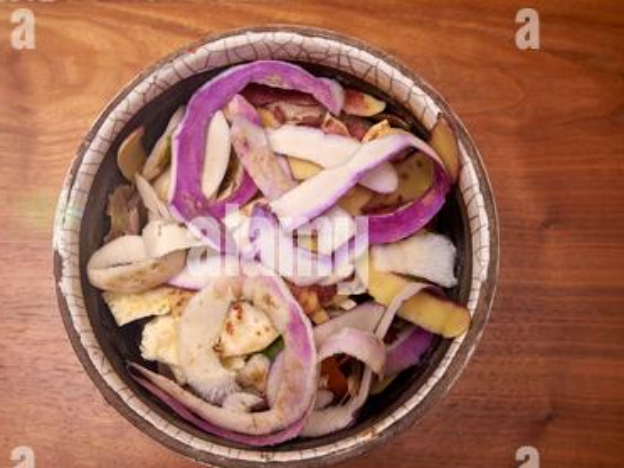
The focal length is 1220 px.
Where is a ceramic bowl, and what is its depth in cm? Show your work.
Pixel: (155, 113)
Opposite edges: (54, 244), (495, 238)
Span in the image = sqrt((495 - 54)^2 + (244 - 238)^2) = 441 px
Real span: about 18.0 cm
Depth = focal length * real span / span in the image = 1220 * 18.0 / 441 = 49.8 cm
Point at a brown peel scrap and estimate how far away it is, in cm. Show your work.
Pixel: (125, 212)
Opposite edges: (121, 234), (128, 184)
Span in the image = sqrt((128 - 121)^2 + (234 - 184)^2) = 50 px
Real span: about 2.2 cm
Depth = focal length * real span / span in the image = 1220 * 2.2 / 50 = 53.7 cm
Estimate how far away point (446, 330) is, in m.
0.502
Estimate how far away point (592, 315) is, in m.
0.580
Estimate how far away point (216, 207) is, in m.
0.513
